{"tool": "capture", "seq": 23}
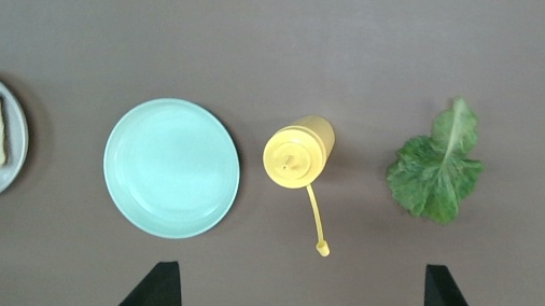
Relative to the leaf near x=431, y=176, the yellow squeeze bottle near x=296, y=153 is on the left in the image.
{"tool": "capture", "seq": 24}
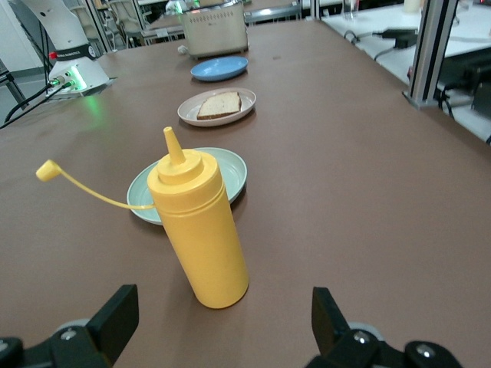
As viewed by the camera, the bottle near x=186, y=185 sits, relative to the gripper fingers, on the left.
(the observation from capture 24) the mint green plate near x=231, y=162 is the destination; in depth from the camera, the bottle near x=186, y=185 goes farther
